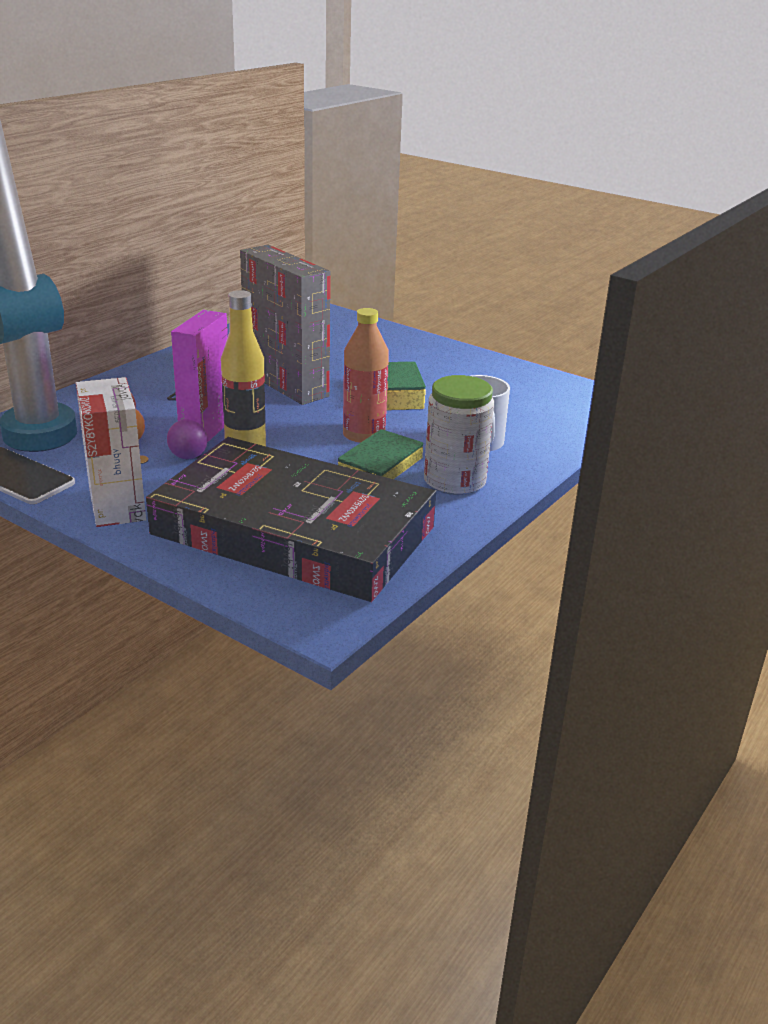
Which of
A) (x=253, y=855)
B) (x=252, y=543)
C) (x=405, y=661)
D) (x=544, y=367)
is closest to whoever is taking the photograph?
(x=252, y=543)

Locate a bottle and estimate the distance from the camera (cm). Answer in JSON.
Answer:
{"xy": [243, 375], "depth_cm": 141.5}

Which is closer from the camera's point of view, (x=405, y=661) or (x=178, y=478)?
(x=178, y=478)

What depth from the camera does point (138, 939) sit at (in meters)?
1.544

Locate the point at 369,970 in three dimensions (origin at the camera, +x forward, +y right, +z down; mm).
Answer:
(1514, -21, 678)

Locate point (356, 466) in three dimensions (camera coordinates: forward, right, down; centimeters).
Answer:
(141.3, -3.8, -6.3)

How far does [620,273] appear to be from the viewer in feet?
2.309

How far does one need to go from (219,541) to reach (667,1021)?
0.945 metres

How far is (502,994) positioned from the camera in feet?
3.652

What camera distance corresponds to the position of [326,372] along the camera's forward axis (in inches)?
64.30

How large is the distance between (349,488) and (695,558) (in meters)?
0.433

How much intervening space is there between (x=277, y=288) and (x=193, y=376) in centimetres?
23.1

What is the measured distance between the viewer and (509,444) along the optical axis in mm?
1538

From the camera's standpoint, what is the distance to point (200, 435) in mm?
1437

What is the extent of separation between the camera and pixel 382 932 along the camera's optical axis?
1.570m

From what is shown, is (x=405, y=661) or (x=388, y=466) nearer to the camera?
(x=388, y=466)

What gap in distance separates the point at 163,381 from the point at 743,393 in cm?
98.4

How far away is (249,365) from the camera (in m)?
1.410
